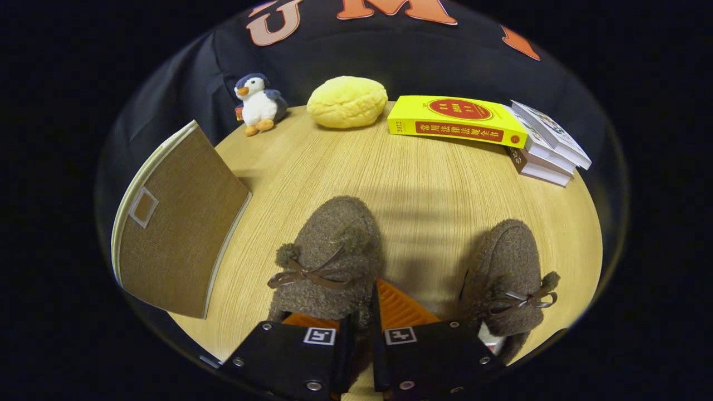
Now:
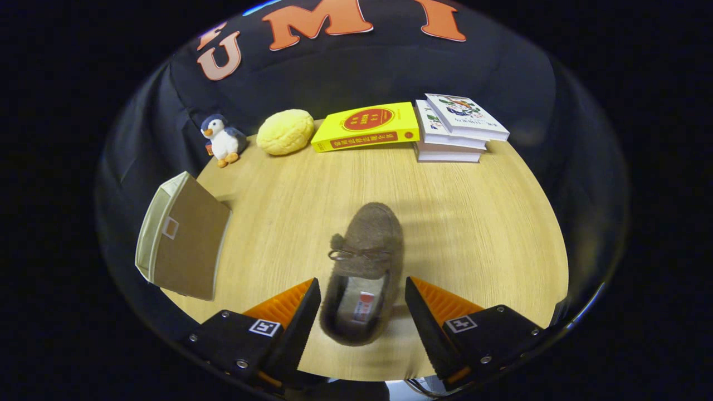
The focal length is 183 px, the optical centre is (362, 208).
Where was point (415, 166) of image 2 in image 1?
[518, 178]
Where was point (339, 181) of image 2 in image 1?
[432, 176]
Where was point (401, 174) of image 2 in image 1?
[508, 184]
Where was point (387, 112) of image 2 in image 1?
[481, 107]
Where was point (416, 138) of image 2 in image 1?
[521, 145]
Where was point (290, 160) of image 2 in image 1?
[351, 136]
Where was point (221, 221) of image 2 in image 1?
[233, 207]
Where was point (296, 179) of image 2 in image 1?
[363, 162]
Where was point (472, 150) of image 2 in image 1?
[564, 172]
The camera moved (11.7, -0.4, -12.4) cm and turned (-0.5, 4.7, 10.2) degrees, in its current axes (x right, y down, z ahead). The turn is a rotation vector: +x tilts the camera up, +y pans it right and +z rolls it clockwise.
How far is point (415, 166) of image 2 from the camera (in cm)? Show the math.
Match in image 1: (518, 178)
Lens distortion: too large to triangulate
Depth ~ 36.4 cm
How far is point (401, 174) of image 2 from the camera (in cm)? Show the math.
Match in image 1: (508, 184)
Lens distortion: too large to triangulate
Depth ~ 35.7 cm
